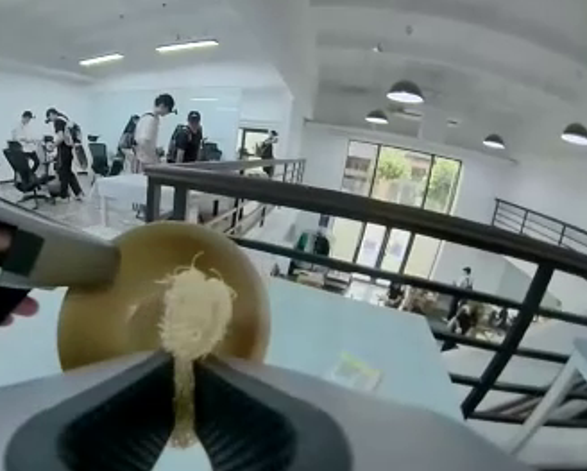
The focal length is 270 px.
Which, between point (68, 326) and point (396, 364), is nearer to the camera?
point (68, 326)

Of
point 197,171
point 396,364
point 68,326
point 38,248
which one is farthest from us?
point 197,171

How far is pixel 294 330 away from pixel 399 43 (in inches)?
224.61

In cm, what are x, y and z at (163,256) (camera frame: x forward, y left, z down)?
(13.7, 7.0, 1.3)

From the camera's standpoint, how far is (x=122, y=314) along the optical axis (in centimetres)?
12.2

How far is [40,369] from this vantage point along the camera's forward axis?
280mm

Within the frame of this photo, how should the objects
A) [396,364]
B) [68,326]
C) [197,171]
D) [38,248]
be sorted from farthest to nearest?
[197,171], [396,364], [68,326], [38,248]

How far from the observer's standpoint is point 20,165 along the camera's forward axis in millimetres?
2472

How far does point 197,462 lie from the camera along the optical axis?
0.271 m

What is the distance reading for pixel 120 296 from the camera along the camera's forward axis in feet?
0.405

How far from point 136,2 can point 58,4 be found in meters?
1.354

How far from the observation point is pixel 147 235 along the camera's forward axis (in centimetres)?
13.3

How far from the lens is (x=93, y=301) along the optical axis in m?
0.115

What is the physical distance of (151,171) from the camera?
93.0cm

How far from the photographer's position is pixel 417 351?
0.614 m

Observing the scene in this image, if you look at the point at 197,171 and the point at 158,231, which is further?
the point at 197,171

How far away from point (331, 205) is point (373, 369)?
1.651ft

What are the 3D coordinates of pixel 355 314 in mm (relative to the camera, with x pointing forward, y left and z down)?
(719, -163, 199)

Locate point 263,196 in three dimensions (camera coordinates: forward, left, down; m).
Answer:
(0.907, 0.094, -0.131)

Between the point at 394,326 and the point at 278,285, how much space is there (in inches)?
12.65

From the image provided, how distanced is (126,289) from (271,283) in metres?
0.662

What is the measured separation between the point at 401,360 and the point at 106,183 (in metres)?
2.202
